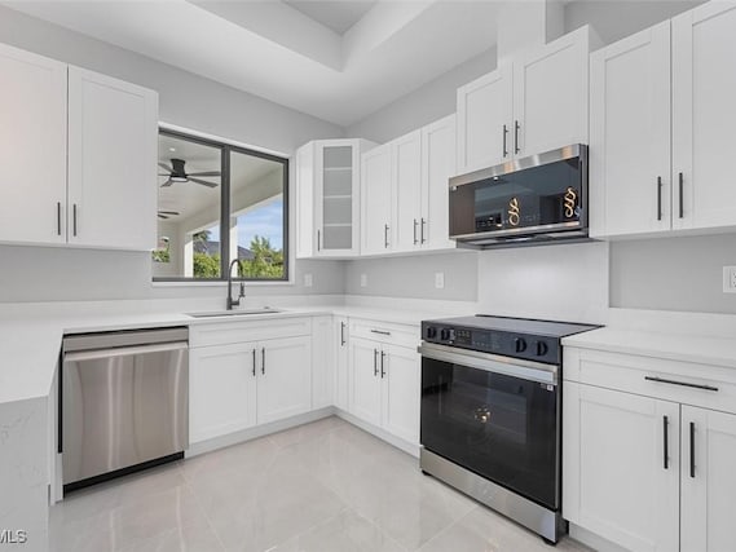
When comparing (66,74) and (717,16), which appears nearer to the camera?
(717,16)

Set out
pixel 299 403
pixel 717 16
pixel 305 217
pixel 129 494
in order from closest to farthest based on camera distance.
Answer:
pixel 717 16 → pixel 129 494 → pixel 299 403 → pixel 305 217

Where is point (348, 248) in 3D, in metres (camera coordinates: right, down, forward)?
(-0.20, -0.26, 3.43)

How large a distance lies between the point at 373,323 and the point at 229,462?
4.48 feet

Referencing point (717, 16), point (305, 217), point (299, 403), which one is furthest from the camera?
point (305, 217)

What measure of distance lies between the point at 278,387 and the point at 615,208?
8.14ft

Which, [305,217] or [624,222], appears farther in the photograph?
[305,217]

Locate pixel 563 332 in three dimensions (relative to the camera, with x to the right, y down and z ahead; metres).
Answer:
(0.98, 0.29, 1.87)

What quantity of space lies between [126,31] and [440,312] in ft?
10.3

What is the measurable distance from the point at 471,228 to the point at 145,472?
2598mm

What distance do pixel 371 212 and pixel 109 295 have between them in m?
2.18

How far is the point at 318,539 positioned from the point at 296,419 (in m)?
1.32

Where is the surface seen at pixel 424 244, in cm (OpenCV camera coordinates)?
(43, -24, 281)

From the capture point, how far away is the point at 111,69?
259cm

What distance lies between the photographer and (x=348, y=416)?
121 inches

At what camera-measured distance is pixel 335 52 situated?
2.98 m

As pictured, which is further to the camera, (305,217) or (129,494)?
(305,217)

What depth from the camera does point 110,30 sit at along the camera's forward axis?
2443 millimetres

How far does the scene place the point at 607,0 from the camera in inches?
88.3

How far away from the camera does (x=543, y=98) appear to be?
6.90 ft

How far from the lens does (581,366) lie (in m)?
1.70

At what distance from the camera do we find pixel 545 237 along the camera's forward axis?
215 cm

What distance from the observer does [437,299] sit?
3089 mm
